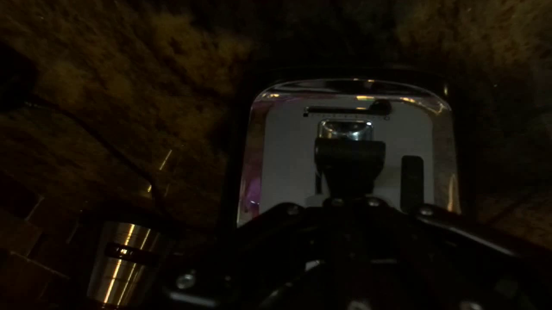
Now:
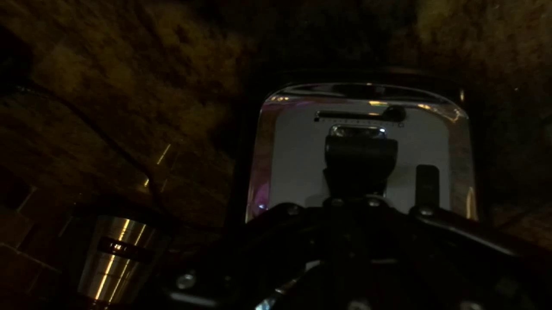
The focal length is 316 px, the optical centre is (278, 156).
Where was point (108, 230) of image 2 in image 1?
[114, 235]
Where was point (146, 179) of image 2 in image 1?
[149, 185]
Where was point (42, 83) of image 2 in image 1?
[45, 97]
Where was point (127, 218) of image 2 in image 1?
[132, 224]
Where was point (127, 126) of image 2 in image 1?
[128, 134]
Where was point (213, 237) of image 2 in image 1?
[216, 239]
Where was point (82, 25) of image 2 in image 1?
[82, 41]
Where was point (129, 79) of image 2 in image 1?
[128, 89]
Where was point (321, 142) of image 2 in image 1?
[308, 144]
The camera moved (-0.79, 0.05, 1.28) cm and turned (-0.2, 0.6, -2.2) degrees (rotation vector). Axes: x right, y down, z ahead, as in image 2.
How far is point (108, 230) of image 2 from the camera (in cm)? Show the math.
Same point in image 1: (114, 235)
Lens distortion: small
Without the rotation = (114, 235) rotated by (0.2, -0.6, 2.2) degrees = (107, 228)
Parallax in y = 228 − 230 = -2 px, too small to triangulate
Depth by eye ≈ 49.4 cm
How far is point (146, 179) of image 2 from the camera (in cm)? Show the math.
Same point in image 1: (149, 185)
Lens distortion: small
Without the rotation = (149, 185) rotated by (0.2, -0.6, 2.2) degrees = (144, 179)
Parallax in x = 144 − 146 = -2 px, too small to triangulate
Depth by eye ≈ 45.6 cm
